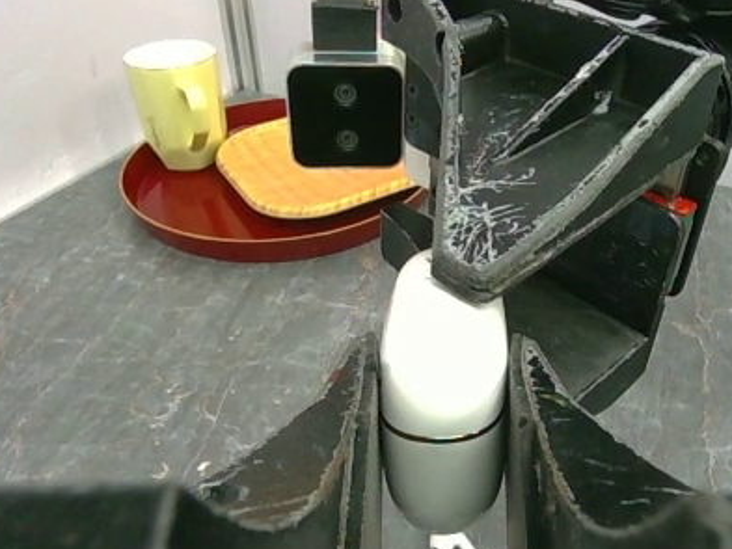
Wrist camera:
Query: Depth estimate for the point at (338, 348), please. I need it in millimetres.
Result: Its depth is about 533 millimetres.
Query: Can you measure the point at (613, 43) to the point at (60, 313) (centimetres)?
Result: Around 52.0 centimetres, point to point.
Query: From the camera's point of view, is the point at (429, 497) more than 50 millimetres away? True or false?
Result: True.
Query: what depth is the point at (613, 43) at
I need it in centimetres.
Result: Looks like 16.2 centimetres.
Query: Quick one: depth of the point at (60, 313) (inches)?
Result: It's about 23.1 inches away.
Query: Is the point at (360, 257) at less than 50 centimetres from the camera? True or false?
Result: False.
